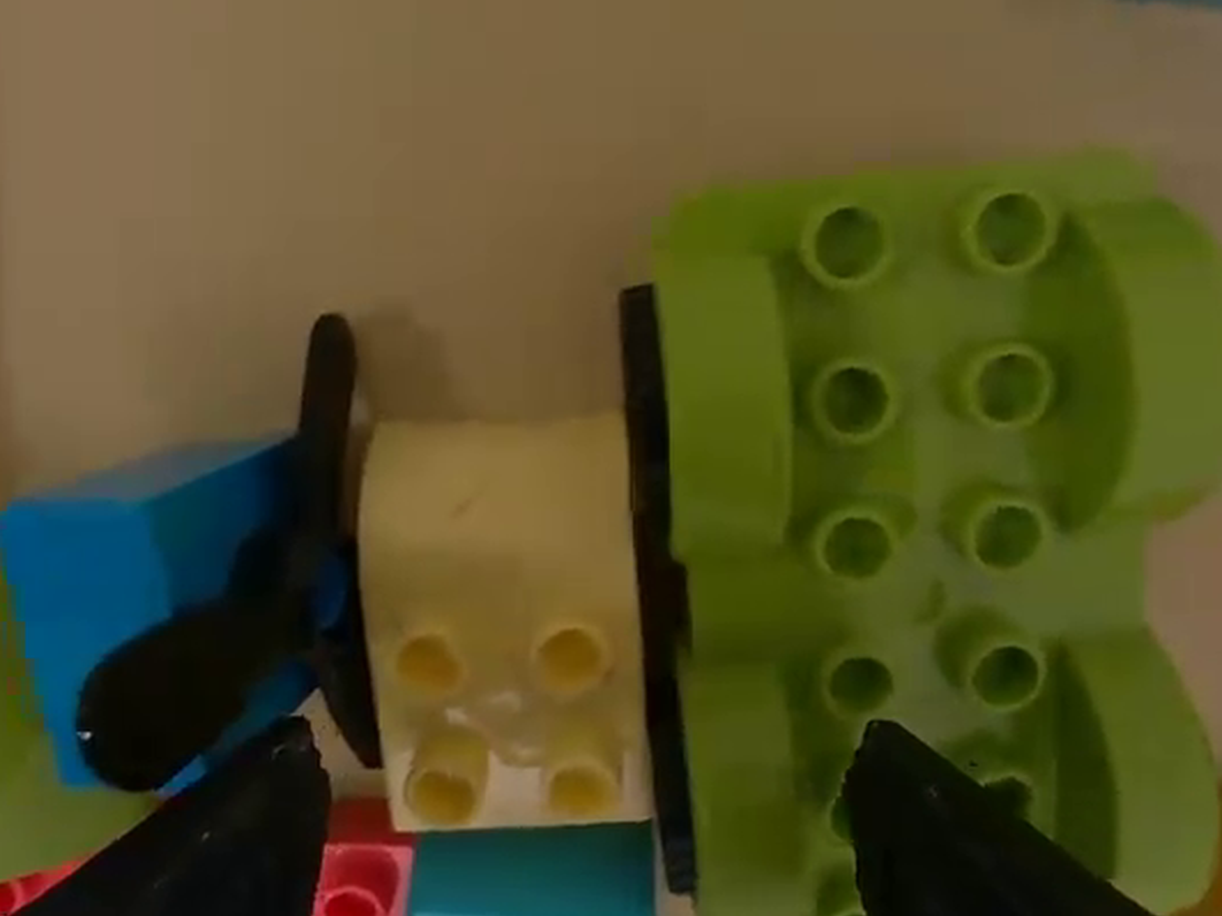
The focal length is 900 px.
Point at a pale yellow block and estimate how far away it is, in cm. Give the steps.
Position in the image: (495, 528)
Opposite edges: (489, 425), (513, 824)
Size in the image = sqrt((513 - 489)^2 + (824 - 425)^2) = 400 px
Physical size ≈ 4.7 cm
Depth = focal length * physical size / size in the image = 900 * 4.7 / 400 = 10.6 cm
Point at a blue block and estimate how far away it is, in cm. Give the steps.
Position in the image: (516, 907)
Opposite edges: (408, 906), (654, 906)
Size in the image = 654 - 408 = 246 px
Physical size ≈ 3.1 cm
Depth = focal length * physical size / size in the image = 900 * 3.1 / 246 = 11.3 cm
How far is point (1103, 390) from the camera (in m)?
0.094
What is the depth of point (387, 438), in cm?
10.9
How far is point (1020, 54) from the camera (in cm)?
10.9
